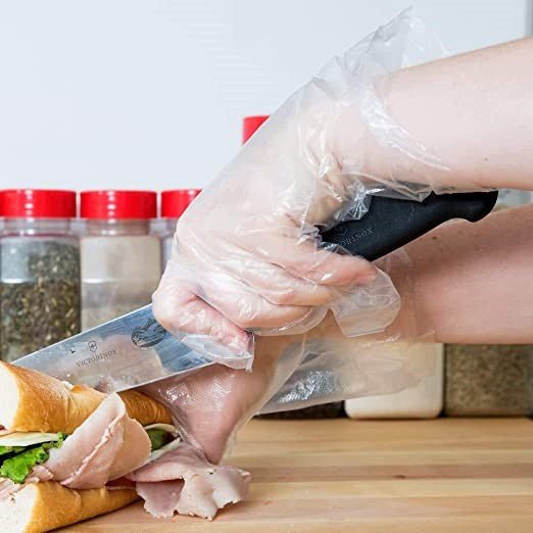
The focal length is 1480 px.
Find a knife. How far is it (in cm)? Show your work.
Position in the image: (186, 354)
Edges: (14, 362), (496, 191)
Apparent size = sqrt((496 - 14)^2 + (362 - 191)^2) = 511 px
Actual size: about 28.6 cm
Distance from the camera = focal length * actual size / apparent size = 1480 * 28.6 / 511 = 82.8 cm
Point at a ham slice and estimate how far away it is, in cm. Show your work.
Position in the image: (189, 484)
Edges: (127, 476), (247, 486)
Apparent size = sqrt((247 - 127)^2 + (486 - 476)^2) = 120 px
Actual size: about 6.8 cm
Distance from the camera = focal length * actual size / apparent size = 1480 * 6.8 / 120 = 83.9 cm
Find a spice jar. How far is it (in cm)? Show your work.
Position in the image: (117, 253)
Edges: (109, 320), (124, 191)
Apparent size = sqrt((124 - 109)^2 + (320 - 191)^2) = 130 px
Actual size: about 9.6 cm
Distance from the camera = focal length * actual size / apparent size = 1480 * 9.6 / 130 = 109.3 cm
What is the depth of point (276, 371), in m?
0.881
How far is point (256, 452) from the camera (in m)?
0.993
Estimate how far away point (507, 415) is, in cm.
113.2
